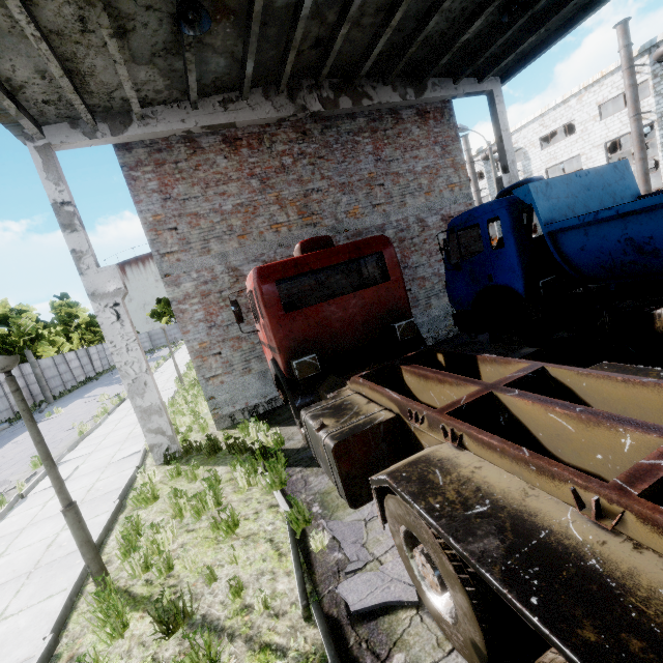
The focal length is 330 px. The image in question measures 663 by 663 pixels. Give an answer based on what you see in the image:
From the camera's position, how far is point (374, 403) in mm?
4238

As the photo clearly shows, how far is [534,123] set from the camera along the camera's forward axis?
1085 inches

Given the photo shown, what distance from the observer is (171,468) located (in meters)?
7.11

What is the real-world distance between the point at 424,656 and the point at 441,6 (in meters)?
10.8

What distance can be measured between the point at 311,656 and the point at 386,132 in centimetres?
1221

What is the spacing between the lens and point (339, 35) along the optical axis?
739cm

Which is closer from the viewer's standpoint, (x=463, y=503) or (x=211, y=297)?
(x=463, y=503)

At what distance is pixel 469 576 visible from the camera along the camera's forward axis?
218cm

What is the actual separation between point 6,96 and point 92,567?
776 centimetres

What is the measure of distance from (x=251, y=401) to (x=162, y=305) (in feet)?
207

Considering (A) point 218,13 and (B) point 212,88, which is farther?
(B) point 212,88

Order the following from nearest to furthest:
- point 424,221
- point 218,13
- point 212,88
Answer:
point 218,13 < point 212,88 < point 424,221

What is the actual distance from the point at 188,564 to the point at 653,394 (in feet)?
17.5

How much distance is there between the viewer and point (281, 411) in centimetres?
932

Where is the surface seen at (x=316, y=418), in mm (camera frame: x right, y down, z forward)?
(-195, 1122, 4301)

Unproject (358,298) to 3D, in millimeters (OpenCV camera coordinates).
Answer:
(526, -625, 6352)

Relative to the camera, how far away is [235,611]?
359 centimetres

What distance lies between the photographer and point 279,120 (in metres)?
8.98

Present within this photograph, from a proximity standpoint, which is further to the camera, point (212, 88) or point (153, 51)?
point (212, 88)

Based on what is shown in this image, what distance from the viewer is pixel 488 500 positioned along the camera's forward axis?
218 centimetres

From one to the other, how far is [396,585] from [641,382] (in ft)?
9.43

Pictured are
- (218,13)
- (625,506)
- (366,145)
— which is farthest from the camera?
(366,145)

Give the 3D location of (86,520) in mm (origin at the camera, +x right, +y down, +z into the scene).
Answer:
(-4795, 3700, 6488)
